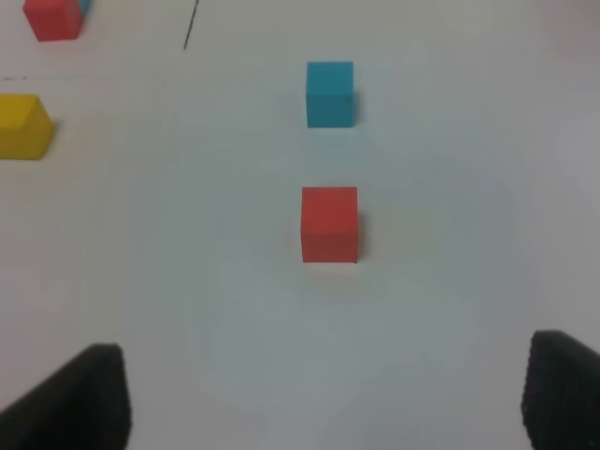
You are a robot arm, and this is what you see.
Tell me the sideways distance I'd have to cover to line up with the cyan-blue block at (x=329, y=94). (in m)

right: 0.021

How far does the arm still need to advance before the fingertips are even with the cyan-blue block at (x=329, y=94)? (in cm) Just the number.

34.5

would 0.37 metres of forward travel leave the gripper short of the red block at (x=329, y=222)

No.

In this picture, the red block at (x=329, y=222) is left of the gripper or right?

right

